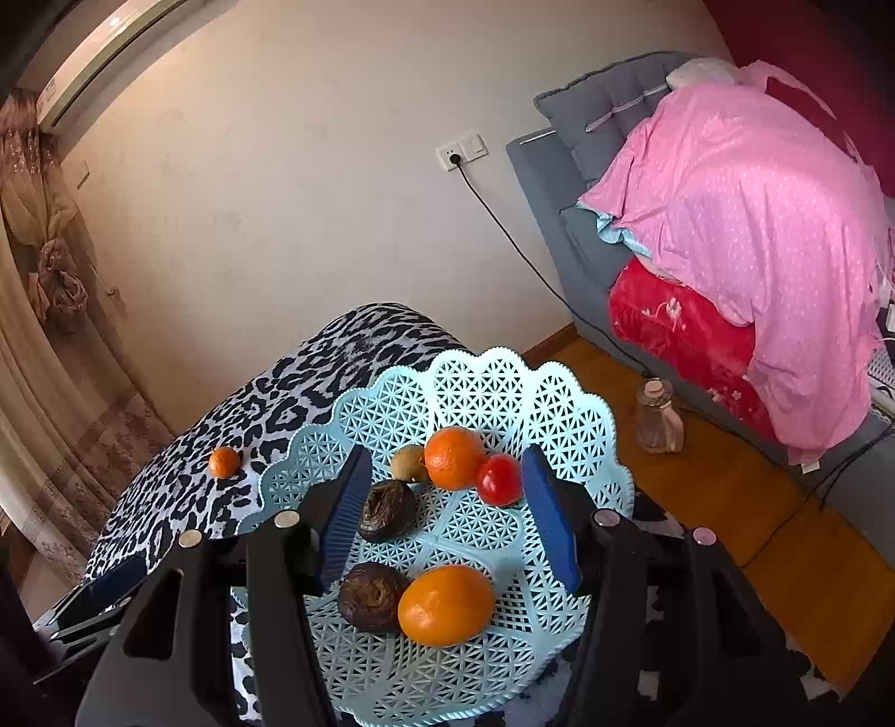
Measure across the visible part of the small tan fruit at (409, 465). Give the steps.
Real size ≈ 2.5 cm
Edges: (409, 444), (409, 483)
Size in the image = 483 − 444 = 39 px
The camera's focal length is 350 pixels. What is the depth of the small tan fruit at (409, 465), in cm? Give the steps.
Depth = focal length × real size ÷ size in the image = 350 × 2.5 ÷ 39 = 22.4 cm
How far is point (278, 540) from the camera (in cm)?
6.6
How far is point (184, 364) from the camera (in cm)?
104.5
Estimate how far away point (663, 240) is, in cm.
75.1
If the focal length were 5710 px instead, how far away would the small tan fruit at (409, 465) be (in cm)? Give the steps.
Depth = focal length × real size ÷ size in the image = 5710 × 2.5 ÷ 39 = 366.0 cm
